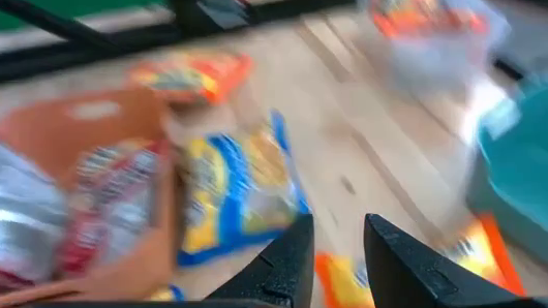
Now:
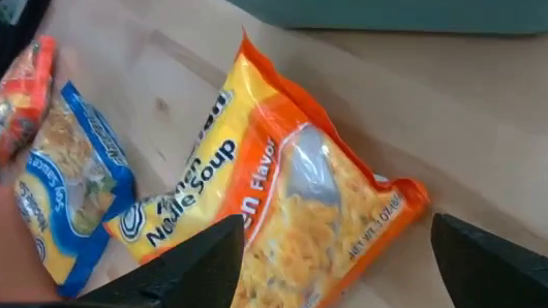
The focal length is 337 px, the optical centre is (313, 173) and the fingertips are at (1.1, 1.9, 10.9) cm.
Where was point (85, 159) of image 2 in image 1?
[282, 182]
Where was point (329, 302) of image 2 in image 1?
out of view
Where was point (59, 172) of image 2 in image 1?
[248, 172]
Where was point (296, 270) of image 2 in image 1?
out of view
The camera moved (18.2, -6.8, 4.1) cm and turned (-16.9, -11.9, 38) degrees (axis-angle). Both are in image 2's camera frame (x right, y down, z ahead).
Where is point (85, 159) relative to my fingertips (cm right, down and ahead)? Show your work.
Match in image 1: (282, 182)
Lens distortion: small
Without the rotation = (282, 182) rotated by (16.9, 11.9, -38) degrees = (327, 82)
Disparity in x = 327 - 85 = 242 px
Pixels from centre = 327 - 313 = 14 px
Depth = (focal length * move right - pixels from centre * move ahead) / disparity = (337 * 18.2 - 14 * 4.1) / 242 = (6133.4 - 57.4) / 242 = 6076 / 242 = 25.1 cm
Right of the camera ~ -17.2 cm
Down from the camera ~ -1.0 cm
Offset = (right, down, depth) - fingertips = (-17.2, -1.0, 25.1) - (1.1, 1.9, 10.9) = (-18.3, -2.9, 14.2) cm
Between the fingers? no
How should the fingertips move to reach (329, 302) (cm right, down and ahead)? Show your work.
Match in image 1: out of view, so can't triangulate
Depth ~ 13.7 cm
Right of the camera = (x - centre x) * depth / focal length = (329 - 313) * 13.7 / 337 = 0.7 cm
Down from the camera = (y - centre y) * depth / focal length = (302 - 173) * 13.7 / 337 = 5.2 cm
Offset = (right, down, depth) - fingertips = (0.7, 5.2, 13.7) - (1.1, 1.9, 10.9) = (-0.4, 3.3, 2.8) cm
Between the fingers? no
